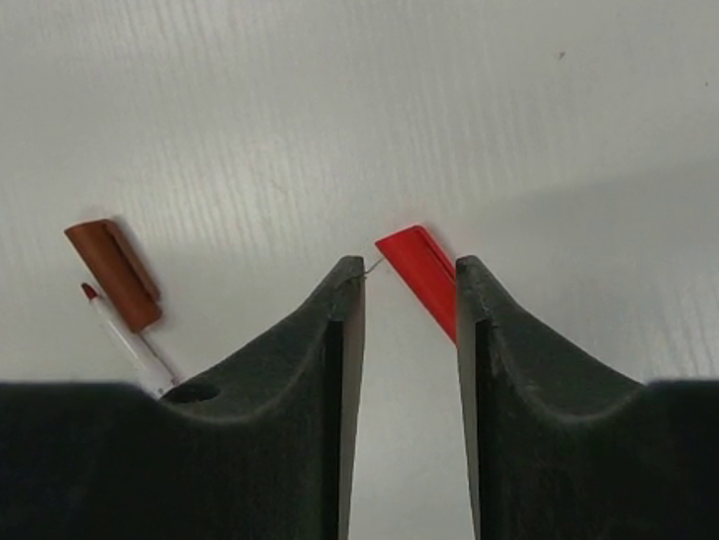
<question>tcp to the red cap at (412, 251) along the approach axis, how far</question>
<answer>Around 29 mm to go.</answer>
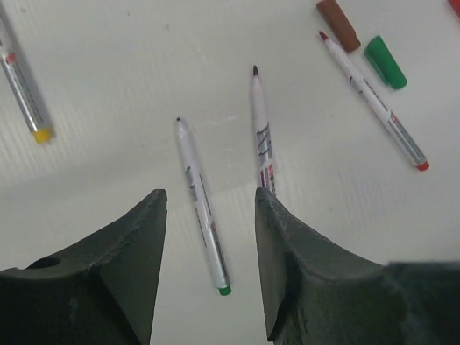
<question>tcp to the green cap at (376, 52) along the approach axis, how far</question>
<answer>Around 125 mm to go.</answer>
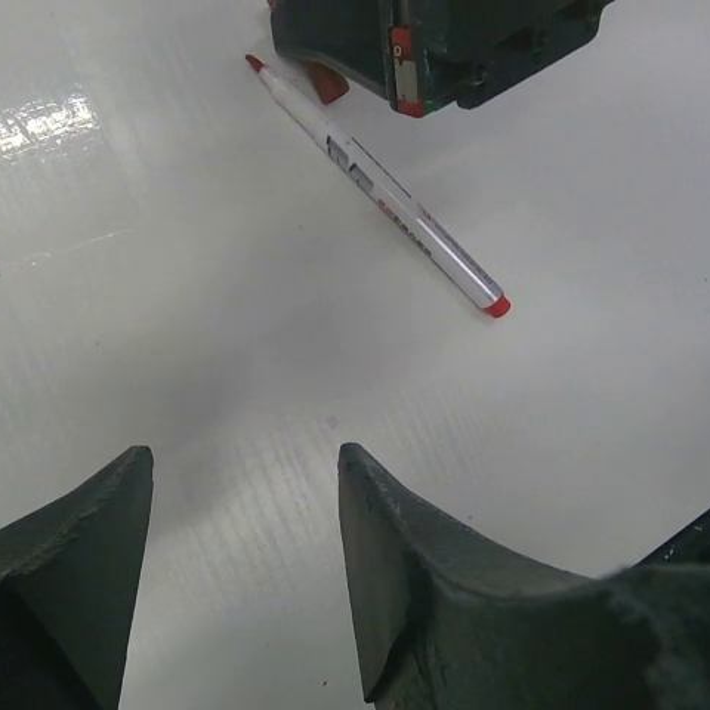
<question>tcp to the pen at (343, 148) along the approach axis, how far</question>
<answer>Around 111 mm to go.</answer>
